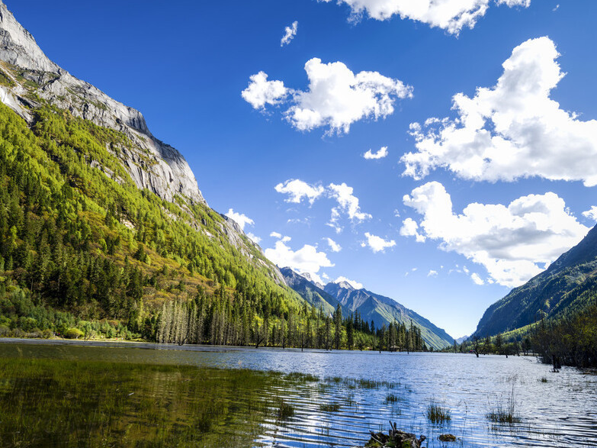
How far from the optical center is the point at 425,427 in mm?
16948

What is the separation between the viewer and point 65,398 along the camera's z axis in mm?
16088

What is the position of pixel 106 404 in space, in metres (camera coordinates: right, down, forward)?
(-9.14, 8.65, 15.55)

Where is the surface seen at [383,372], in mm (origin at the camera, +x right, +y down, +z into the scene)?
(13770, 24621, 55558)

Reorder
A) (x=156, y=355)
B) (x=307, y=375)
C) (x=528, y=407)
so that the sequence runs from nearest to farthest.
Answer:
(x=528, y=407), (x=307, y=375), (x=156, y=355)

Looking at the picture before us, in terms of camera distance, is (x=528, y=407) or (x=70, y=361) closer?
(x=528, y=407)

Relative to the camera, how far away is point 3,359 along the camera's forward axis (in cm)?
2921

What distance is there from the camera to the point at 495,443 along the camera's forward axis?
48.6 ft

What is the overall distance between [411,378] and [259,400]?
31485 mm

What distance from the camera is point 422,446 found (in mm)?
13623

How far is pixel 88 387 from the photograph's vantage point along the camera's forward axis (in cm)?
1967

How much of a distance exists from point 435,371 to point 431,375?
13.4 metres

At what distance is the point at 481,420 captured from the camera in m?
19.3

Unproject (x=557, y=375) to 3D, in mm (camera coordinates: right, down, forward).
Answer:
(47892, 28621, 64355)

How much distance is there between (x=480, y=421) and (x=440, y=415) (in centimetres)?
223

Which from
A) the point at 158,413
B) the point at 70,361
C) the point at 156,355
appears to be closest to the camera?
the point at 158,413

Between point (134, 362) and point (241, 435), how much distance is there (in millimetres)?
32165

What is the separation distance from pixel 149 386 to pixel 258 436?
41.1 ft

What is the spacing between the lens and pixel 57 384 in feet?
64.8

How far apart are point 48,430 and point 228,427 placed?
6.55 metres

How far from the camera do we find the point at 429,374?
5580cm

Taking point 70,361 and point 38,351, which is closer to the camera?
point 70,361

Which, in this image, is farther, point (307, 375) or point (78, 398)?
point (307, 375)
